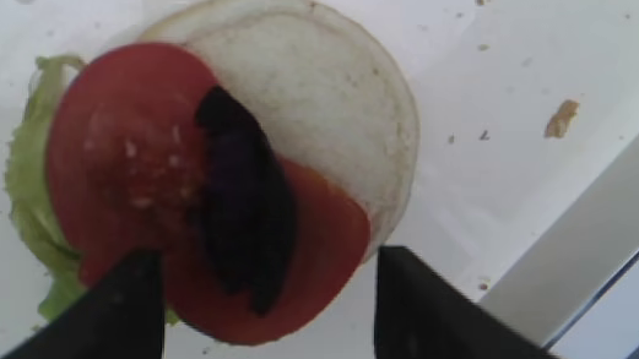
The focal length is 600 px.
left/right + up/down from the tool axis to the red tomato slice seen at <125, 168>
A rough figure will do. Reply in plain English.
3 cm to the left and 1 cm up in the gripper's own frame.
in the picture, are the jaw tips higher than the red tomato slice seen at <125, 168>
No.
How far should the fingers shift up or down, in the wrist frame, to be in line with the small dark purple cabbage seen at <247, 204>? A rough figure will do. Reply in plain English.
Offset is 1 cm up.
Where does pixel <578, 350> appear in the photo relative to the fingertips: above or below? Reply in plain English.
In the photo, pixel <578, 350> is below the fingertips.
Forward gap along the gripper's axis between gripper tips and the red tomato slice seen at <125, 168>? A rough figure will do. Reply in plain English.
3 cm from the fingertips.
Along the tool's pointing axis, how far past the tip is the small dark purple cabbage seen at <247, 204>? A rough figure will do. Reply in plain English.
2 cm.
